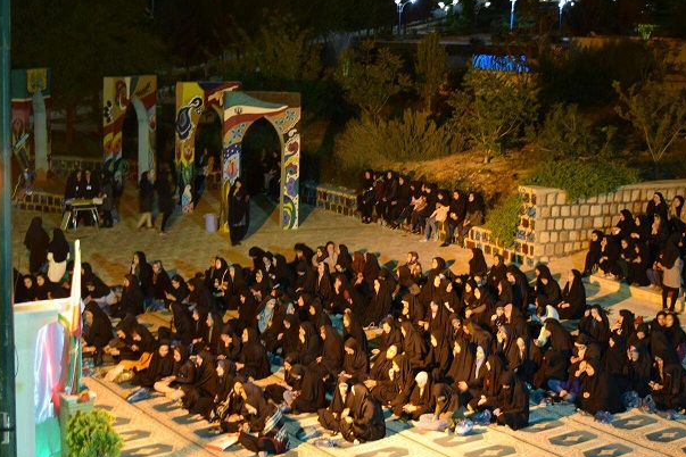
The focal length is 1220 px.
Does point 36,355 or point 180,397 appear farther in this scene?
point 180,397

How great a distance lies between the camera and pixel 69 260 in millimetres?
20893

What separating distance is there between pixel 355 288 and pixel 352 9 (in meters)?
34.5

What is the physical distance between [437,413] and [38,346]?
475 cm

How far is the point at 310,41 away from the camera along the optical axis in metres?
41.5

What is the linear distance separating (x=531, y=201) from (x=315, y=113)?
13.2 metres

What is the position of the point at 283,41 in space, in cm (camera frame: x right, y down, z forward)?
(-168, -531, 3462)

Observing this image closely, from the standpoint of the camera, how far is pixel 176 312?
55.0 ft

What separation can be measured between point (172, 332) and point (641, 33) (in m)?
27.2

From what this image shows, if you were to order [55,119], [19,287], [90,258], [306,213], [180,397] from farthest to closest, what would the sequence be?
[55,119] → [306,213] → [90,258] → [19,287] → [180,397]

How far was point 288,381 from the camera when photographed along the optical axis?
49.2 feet

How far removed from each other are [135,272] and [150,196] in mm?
5127

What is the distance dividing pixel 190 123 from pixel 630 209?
30.4ft

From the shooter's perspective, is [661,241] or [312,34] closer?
[661,241]

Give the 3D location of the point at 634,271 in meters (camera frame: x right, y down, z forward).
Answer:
(4.73, 0.69, 19.84)

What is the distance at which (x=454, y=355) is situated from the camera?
15085mm

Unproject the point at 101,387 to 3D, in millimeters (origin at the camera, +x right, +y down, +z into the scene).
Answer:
(-3068, 2019, 15494)

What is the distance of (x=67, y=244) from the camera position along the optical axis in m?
20.4

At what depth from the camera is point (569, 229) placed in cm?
2220

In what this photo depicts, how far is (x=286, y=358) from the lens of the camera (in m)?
16.0

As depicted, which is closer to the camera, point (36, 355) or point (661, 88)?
point (36, 355)

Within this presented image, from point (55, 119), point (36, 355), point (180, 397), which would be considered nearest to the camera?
point (36, 355)

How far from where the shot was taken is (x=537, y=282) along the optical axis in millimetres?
18689
